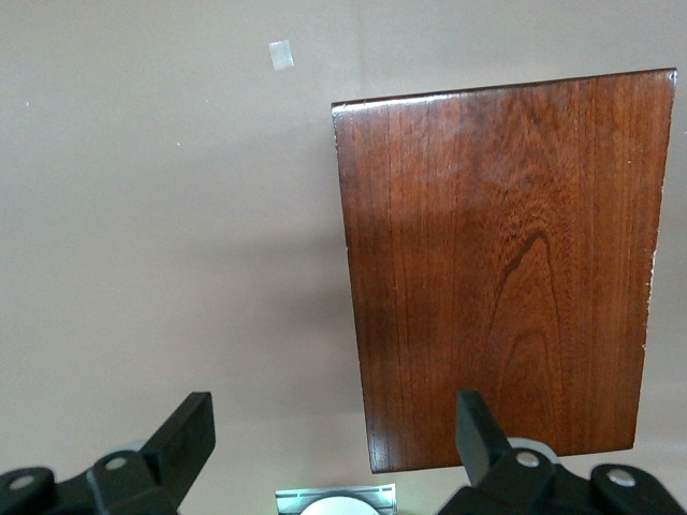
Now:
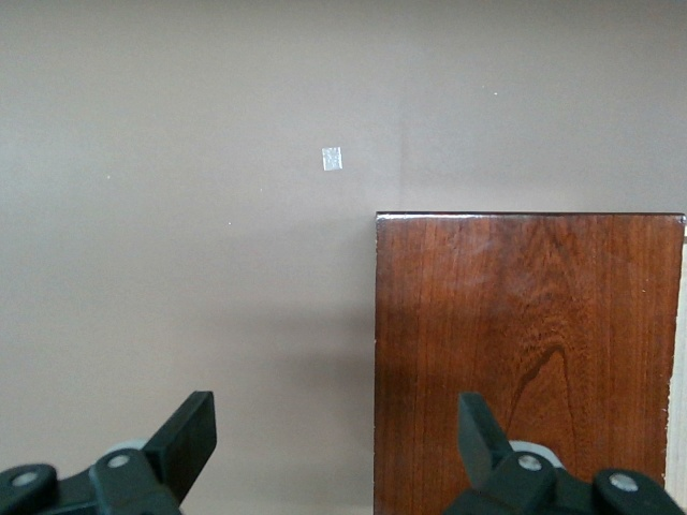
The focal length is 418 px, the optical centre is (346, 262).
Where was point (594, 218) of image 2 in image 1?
[575, 84]
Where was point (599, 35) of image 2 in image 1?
out of view
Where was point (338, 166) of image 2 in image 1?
[290, 64]
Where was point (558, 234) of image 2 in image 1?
[537, 107]
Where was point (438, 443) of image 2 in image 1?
[423, 344]
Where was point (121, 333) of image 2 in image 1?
[86, 276]
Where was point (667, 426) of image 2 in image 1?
[649, 299]
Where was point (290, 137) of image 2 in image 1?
[230, 34]
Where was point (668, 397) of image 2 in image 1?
[651, 271]
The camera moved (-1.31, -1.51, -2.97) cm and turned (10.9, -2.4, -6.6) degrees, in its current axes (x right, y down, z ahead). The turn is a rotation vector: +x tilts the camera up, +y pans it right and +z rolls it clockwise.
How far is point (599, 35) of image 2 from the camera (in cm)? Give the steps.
Match in image 1: out of view, so can't triangulate
Estimated depth ≈ 52.4 cm
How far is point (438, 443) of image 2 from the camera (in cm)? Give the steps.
Match in image 1: (423, 344)
Lens distortion: small
Without the rotation = (423, 344) rotated by (-10.9, 2.4, 6.6) degrees = (431, 442)
Disparity in x = 431 - 438 = -7 px, too small to triangulate
Estimated depth ≈ 37.0 cm
